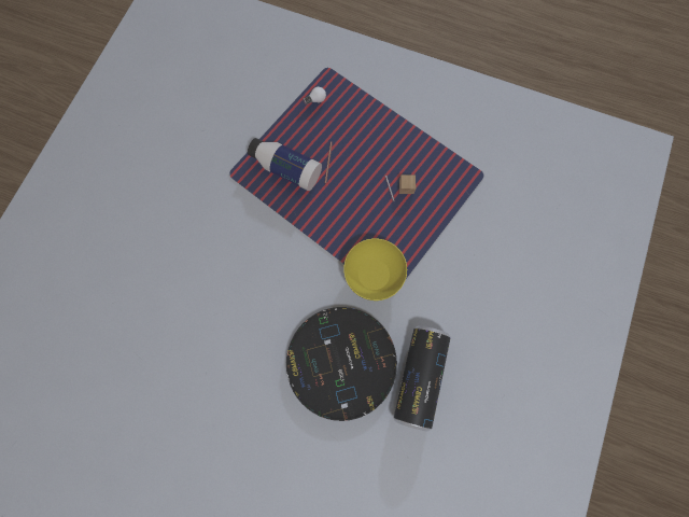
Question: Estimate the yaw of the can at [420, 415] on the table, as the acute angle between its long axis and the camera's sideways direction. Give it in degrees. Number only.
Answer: 75

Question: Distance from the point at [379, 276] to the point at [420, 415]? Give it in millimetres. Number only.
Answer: 206

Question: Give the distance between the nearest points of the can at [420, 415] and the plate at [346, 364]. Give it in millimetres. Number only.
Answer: 11

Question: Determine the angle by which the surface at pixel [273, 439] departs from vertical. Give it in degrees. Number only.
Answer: 90

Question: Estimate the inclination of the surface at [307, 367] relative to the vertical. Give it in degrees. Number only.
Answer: 90

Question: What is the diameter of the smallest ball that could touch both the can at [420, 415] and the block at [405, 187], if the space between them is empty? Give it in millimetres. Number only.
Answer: 212

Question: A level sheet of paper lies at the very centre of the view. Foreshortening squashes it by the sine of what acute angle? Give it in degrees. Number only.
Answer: 76

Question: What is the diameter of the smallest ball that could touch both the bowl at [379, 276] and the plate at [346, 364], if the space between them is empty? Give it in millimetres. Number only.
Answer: 21

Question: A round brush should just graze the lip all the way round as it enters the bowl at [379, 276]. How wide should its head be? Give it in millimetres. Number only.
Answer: 89

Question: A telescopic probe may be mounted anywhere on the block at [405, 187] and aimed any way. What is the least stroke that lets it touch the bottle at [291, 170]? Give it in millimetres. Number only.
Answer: 125

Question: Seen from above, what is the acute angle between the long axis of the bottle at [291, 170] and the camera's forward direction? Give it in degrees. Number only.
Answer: 62

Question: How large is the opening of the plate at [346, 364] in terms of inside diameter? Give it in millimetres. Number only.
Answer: 156

